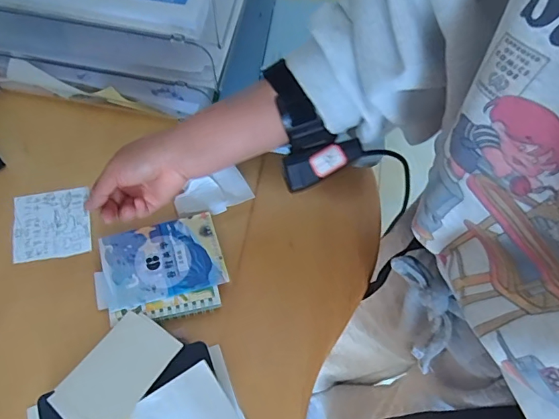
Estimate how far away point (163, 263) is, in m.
0.47
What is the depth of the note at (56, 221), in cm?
42.9
